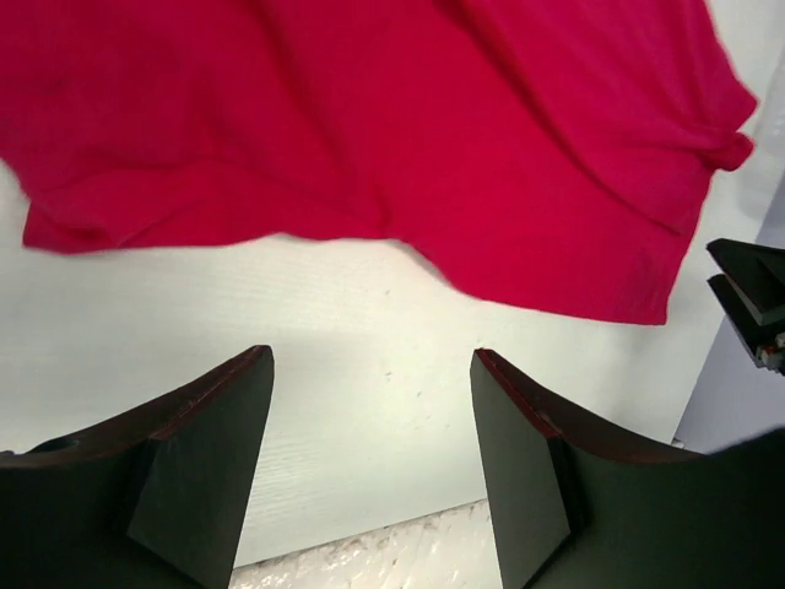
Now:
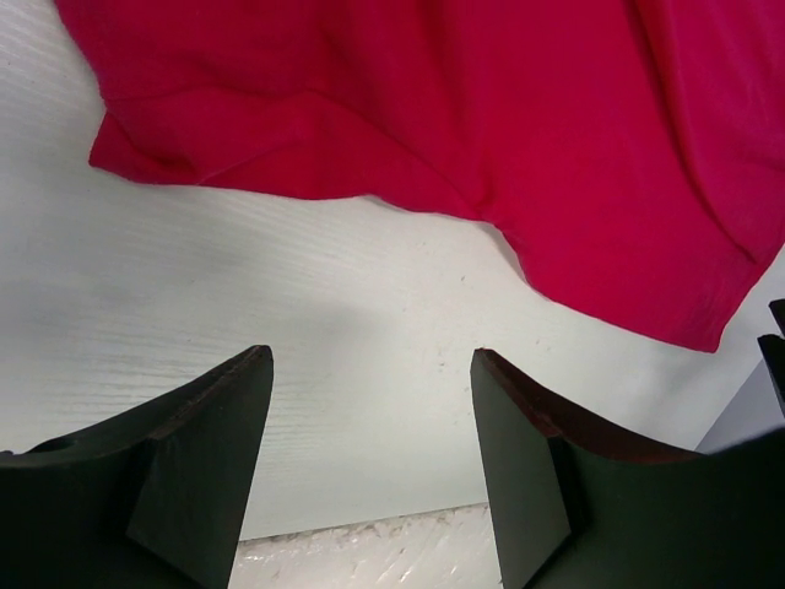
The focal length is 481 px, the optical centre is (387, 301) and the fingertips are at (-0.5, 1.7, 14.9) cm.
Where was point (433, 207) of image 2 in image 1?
[339, 234]
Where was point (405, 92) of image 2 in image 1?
[286, 144]
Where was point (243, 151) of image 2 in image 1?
[152, 214]
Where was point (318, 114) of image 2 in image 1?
[213, 175]
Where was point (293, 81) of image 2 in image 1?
[185, 152]
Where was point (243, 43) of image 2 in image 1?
[134, 131]
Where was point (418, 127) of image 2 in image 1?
[306, 169]
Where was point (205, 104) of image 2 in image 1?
[112, 183]
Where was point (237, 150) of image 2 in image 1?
[147, 215]
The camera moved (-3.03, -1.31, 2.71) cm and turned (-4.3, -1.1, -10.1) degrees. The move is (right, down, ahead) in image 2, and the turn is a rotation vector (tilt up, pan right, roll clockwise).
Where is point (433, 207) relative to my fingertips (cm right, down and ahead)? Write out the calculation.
In image 1: (339, 234)
Lens distortion: small
Corrected for the turn = (339, 234) rotated by (4.3, 1.1, 10.1) degrees = (364, 190)
Disparity in x = 364 - 433 = -69 px
Pixels from centre = 364 - 387 = -23 px
Depth = (focal length × move right - pixels from centre × move ahead) / disparity = (481 × (-3.03) - (-23) × 2.71) / (-69) = (-1457.43 - (-62.33)) / (-69) = -1395.1 / (-69) = 20.2 cm
Right of the camera = (x - centre x) × depth / focal length = (433 - 387) × 20.2 / 481 = 1.9 cm
Down from the camera = (y - centre y) × depth / focal length = (207 - 301) × 20.2 / 481 = -3.9 cm
Offset = (right, down, depth) - fingertips = (1.9, -3.9, 20.2) - (-0.5, 1.7, 14.9) = (2.4, -5.6, 5.3) cm
Would the fingertips close on that exact spot? no
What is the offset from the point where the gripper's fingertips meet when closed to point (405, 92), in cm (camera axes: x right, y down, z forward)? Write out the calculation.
In image 1: (286, 144)
Lens distortion: small
Corrected for the turn = (286, 144) rotated by (4.3, 1.1, 10.1) degrees = (326, 89)
Disparity in x = 326 - 405 = -79 px
Pixels from centre = 326 - 387 = -61 px
Depth = (focal length × move right - pixels from centre × move ahead) / disparity = (481 × (-3.03) - (-61) × 2.71) / (-79) = (-1457.43 - (-165.31)) / (-79) = -1292.12 / (-79) = 16.4 cm
Right of the camera = (x - centre x) × depth / focal length = (405 - 387) × 16.4 / 481 = 0.6 cm
Down from the camera = (y - centre y) × depth / focal length = (92 - 301) × 16.4 / 481 = -7.1 cm
Offset = (right, down, depth) - fingertips = (0.6, -7.1, 16.4) - (-0.5, 1.7, 14.9) = (1.1, -8.8, 1.5) cm
Would the fingertips close on that exact spot? no
